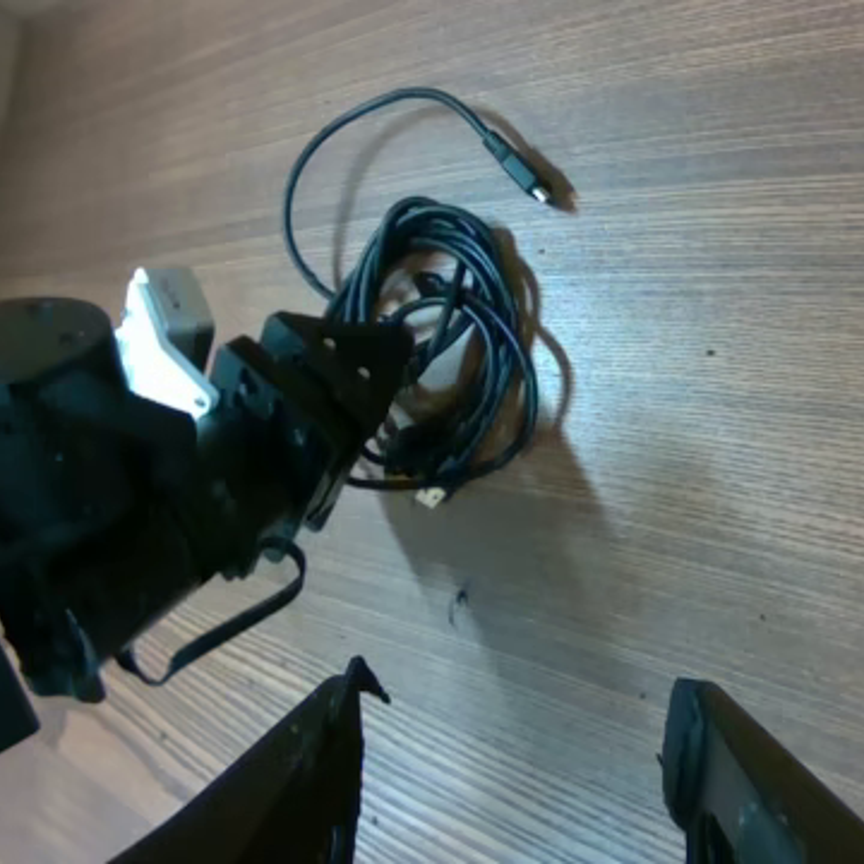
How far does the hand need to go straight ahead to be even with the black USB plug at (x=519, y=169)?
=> About 0.344 m.
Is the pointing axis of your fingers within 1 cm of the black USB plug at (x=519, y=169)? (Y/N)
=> N.
